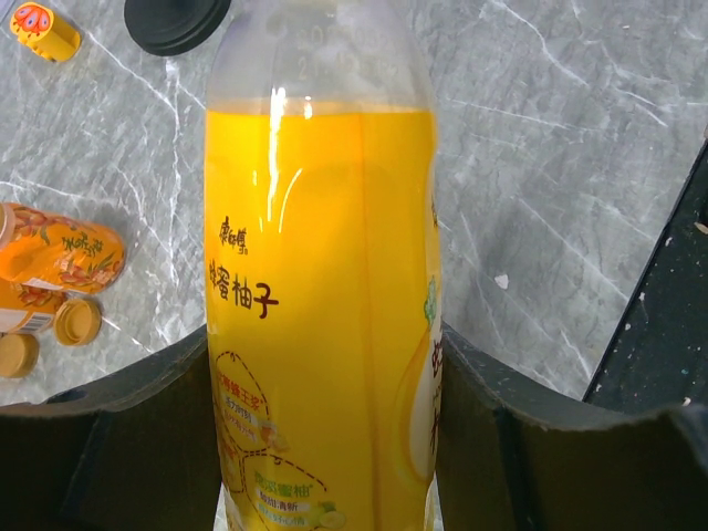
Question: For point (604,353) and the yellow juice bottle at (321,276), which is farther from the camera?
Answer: point (604,353)

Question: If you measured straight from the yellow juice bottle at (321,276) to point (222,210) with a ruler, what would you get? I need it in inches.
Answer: 0.9 in

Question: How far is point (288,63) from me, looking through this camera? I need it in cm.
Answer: 7.0 cm

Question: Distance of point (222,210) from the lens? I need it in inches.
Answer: 3.1 in

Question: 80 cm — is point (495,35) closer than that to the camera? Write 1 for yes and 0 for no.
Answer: 1

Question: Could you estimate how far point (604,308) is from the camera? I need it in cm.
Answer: 26.7 cm

